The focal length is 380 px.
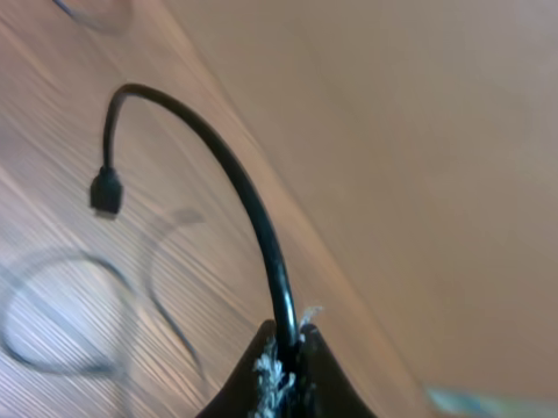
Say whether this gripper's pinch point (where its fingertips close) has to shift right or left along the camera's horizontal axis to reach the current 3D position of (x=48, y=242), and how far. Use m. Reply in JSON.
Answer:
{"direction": "left", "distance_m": 0.265}

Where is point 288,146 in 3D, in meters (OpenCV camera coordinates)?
(0.020, -0.118, 0.720)

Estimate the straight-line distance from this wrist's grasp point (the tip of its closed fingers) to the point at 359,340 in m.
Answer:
0.824

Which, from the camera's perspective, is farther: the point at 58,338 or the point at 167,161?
the point at 167,161

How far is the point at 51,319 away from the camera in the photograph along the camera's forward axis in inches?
16.70

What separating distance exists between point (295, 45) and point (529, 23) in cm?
31.7

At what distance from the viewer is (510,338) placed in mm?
775

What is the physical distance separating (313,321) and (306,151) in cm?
33.4

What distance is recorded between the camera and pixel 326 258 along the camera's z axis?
0.824 m

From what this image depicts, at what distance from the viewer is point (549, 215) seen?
0.578 m

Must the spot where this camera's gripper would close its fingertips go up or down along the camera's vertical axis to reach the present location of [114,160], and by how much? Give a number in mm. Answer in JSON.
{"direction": "up", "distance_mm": 99}

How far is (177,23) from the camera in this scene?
64.8 centimetres

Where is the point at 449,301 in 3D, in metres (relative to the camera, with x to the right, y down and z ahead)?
(0.364, 0.197, 0.788)

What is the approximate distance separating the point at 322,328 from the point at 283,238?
206 millimetres

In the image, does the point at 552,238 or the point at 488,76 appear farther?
the point at 552,238

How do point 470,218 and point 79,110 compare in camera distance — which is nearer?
point 79,110

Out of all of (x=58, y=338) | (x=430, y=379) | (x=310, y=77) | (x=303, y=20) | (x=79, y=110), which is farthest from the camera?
(x=430, y=379)

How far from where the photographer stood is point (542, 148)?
1.712 ft

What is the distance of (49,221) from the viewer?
0.443 metres

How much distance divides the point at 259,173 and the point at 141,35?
0.980 feet

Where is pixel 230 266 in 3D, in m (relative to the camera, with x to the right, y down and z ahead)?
(-0.078, 0.095, 0.625)

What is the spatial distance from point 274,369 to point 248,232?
23.47 inches

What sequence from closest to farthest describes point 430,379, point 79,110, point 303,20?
point 79,110
point 303,20
point 430,379

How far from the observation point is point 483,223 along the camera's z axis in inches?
25.19

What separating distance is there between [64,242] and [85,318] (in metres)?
0.093

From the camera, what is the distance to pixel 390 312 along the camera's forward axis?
892 mm

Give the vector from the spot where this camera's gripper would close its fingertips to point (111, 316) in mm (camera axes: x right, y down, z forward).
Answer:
(-209, 98, 376)
